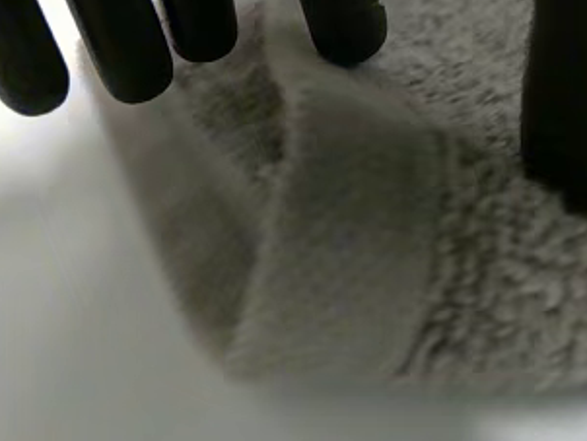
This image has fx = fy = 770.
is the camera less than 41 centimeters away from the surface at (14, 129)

Yes

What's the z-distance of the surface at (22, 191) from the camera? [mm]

181

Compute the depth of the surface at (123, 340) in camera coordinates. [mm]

135

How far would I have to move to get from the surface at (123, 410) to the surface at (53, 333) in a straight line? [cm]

2.7

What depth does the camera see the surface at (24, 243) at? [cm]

16.5

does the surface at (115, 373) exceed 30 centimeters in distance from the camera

No

